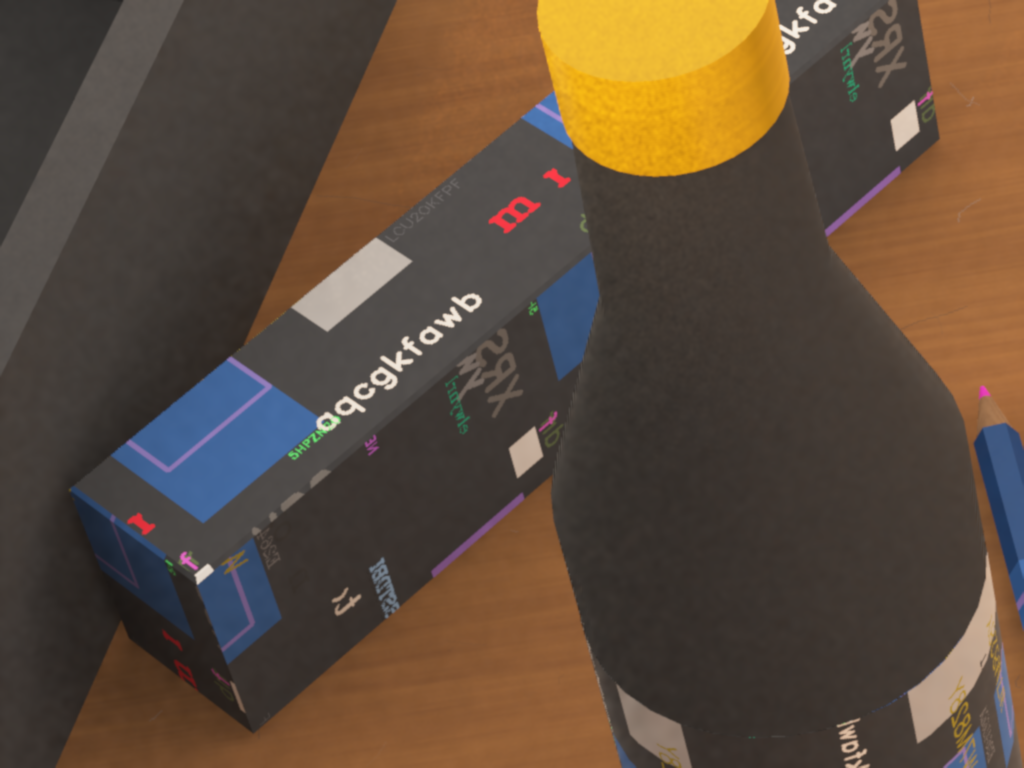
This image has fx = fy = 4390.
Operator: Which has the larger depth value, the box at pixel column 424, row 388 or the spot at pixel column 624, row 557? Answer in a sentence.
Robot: In this photo, of the box at pixel column 424, row 388 and the spot at pixel column 624, row 557, the more distant one is the box at pixel column 424, row 388.
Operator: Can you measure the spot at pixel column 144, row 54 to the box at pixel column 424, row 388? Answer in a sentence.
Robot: In the real scene, the spot at pixel column 144, row 54 and the box at pixel column 424, row 388 are separated by 8.4 centimeters, point to point.
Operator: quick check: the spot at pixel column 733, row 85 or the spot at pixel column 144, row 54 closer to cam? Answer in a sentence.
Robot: Measured from the camera, the closer of the spot at pixel column 733, row 85 and the spot at pixel column 144, row 54 is the spot at pixel column 733, row 85.
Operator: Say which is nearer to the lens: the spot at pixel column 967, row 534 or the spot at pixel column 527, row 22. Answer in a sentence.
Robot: Depth-wise, of the spot at pixel column 967, row 534 and the spot at pixel column 527, row 22, the nearer is the spot at pixel column 967, row 534.
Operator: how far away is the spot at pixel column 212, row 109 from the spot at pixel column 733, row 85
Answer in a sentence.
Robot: A string stretched from the spot at pixel column 733, row 85 to the spot at pixel column 212, row 109 would measure 28.9 centimeters.
